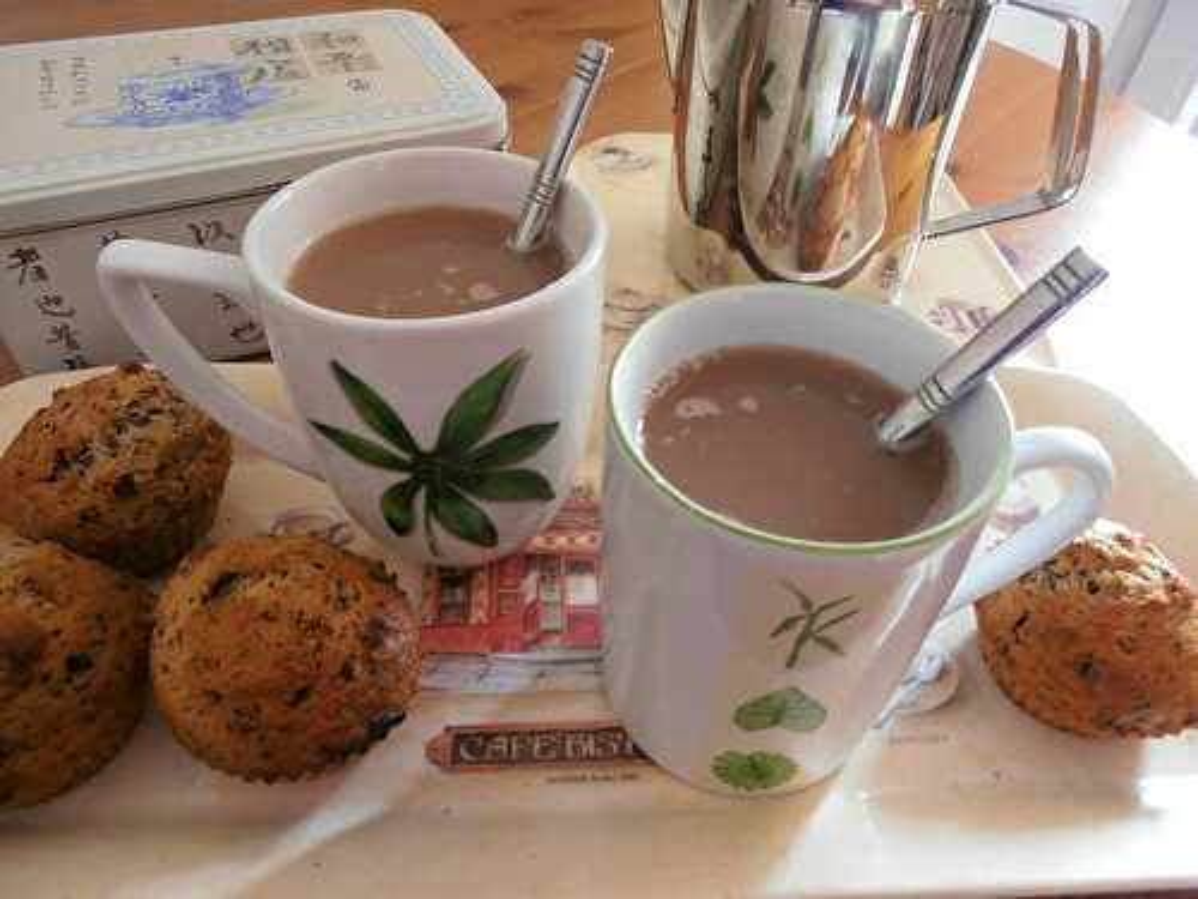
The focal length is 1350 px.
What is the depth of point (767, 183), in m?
0.445
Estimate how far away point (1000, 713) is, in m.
0.348
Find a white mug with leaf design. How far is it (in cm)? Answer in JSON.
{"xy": [401, 384], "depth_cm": 31.3}
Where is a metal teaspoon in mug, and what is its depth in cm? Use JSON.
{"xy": [990, 348], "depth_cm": 28.7}
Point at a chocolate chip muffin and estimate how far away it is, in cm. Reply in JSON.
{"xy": [283, 655], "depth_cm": 30.1}
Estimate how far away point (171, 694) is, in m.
0.306
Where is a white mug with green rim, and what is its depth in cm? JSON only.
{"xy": [799, 607], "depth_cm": 27.4}
